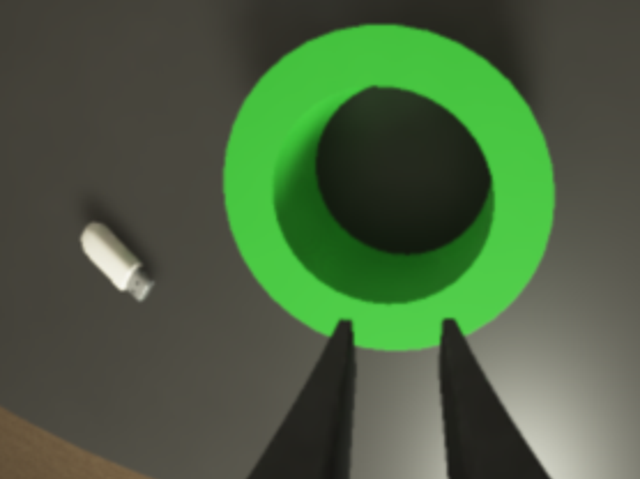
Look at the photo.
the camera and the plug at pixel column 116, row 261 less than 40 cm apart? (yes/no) Yes
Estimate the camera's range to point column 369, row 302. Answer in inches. 7.0 in
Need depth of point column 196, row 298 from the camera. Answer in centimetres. 26.4 cm
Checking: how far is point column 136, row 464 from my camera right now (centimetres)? 34.3 cm
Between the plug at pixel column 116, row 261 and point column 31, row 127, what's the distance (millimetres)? 100 mm
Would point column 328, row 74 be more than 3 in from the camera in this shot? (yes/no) Yes
